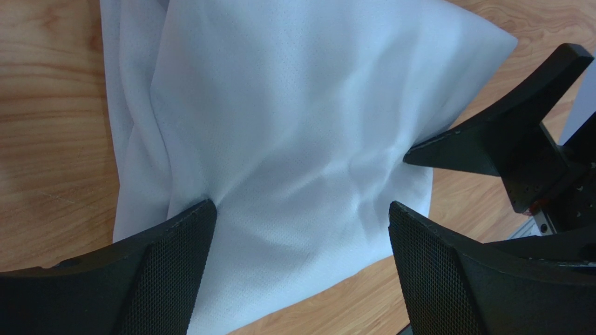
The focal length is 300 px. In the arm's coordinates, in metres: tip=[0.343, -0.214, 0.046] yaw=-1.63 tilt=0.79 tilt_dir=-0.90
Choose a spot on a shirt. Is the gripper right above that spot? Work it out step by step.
Shirt: at (301, 119)
Where the gripper would land: (280, 195)
Error right in the picture ≈ 0.013 m
Error up in the picture ≈ 0.041 m
Picture right, in the arm's axes = (cos(yaw), sin(yaw)) = (cos(-1.63), sin(-1.63)) = (-0.059, -0.998)
Picture up, in the arm's axes = (-sin(yaw), cos(yaw)) = (0.998, -0.059)
Move = error right × picture right + error up × picture up = 0.013 × (-0.059, -0.998) + 0.041 × (0.998, -0.059) = (0.040, -0.015) m
New position = tip + move = (0.343, -0.214) + (0.040, -0.015) = (0.383, -0.229) m
Length of the move = √(0.040² + (-0.015)²) = 0.043 m
Lined up (within 0.02 m)? 0.043 ≥ 0.02, so no
